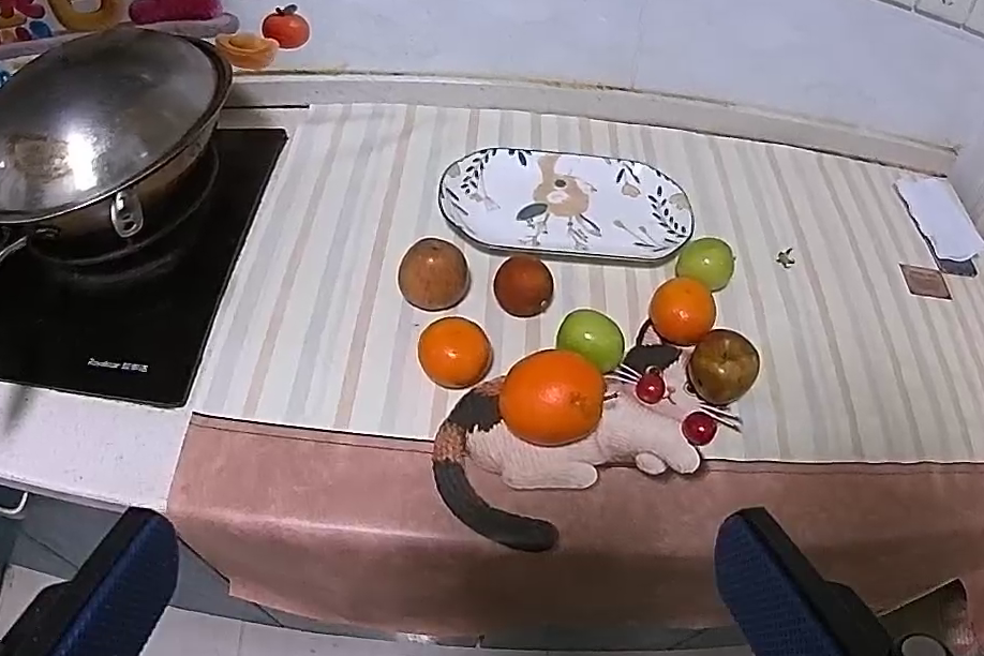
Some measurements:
[request] Which is the more compact object in reality, the patterned oval plate seen at x=506, y=199 or the small orange seen at x=452, y=349?
[reply] The small orange
[request] Taking the small orange seen at x=452, y=349 as the starting point, is the patterned oval plate seen at x=506, y=199 up or down in the frame?
[reply] Up
[request] Given the location of the brown fruit seen at x=435, y=272, what camera-frame translation (left/right, up/down, forward/back) would bring the patterned oval plate seen at x=506, y=199 to it? Report lengths in centimetres. Roughly is fine.
[reply] Left by 8 cm, then down by 9 cm, then back by 11 cm
